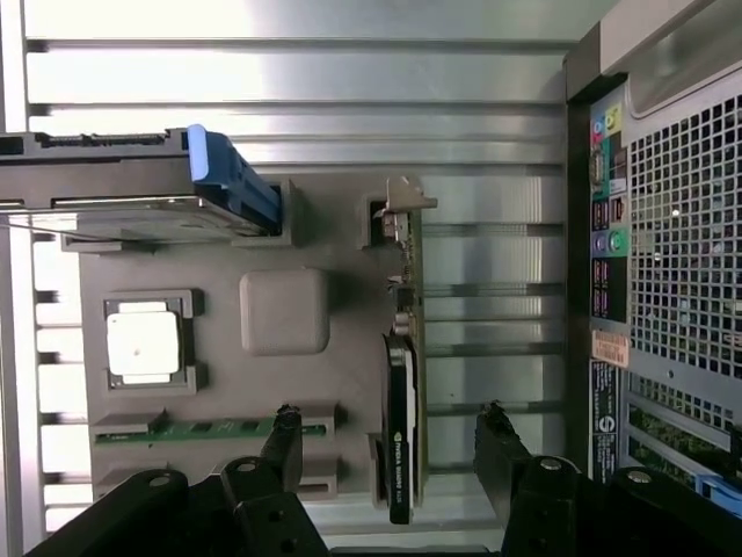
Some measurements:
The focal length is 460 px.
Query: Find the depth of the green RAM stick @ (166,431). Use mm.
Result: 276 mm.
